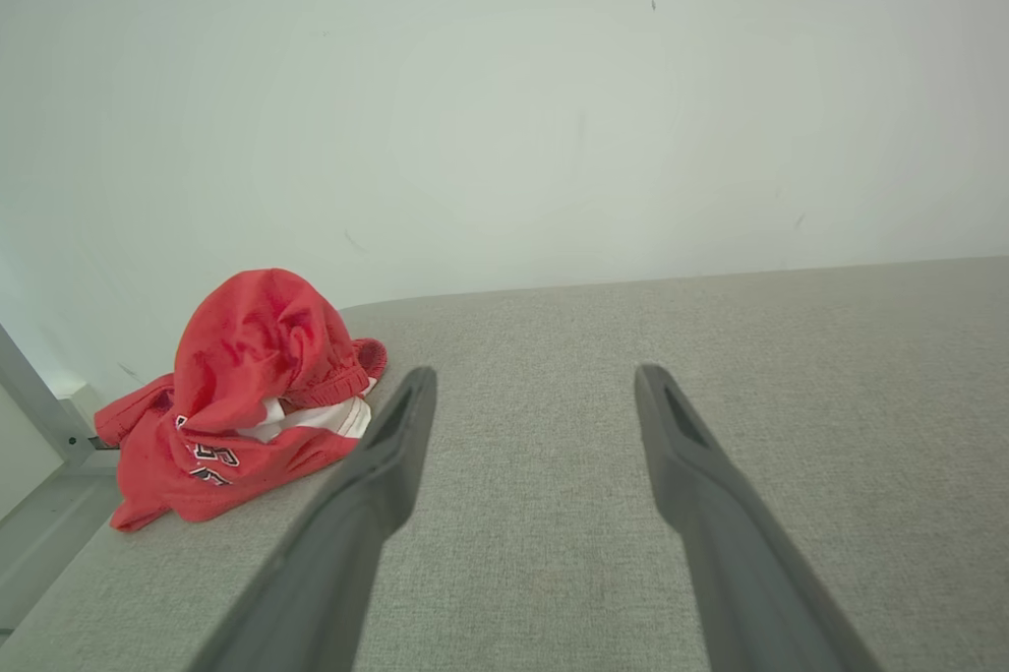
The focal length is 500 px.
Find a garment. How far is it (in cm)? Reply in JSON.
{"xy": [255, 396], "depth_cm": 27.0}
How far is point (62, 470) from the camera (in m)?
0.804
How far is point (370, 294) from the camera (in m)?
0.720
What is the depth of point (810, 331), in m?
0.373
